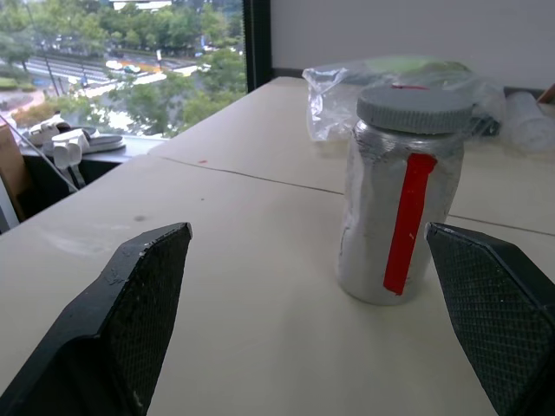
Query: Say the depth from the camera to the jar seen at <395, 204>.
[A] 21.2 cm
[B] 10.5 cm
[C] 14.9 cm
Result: C
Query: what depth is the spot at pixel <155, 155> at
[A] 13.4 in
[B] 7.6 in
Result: A
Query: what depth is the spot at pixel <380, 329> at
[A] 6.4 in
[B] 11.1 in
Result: A
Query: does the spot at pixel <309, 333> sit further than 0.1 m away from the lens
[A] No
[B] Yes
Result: B
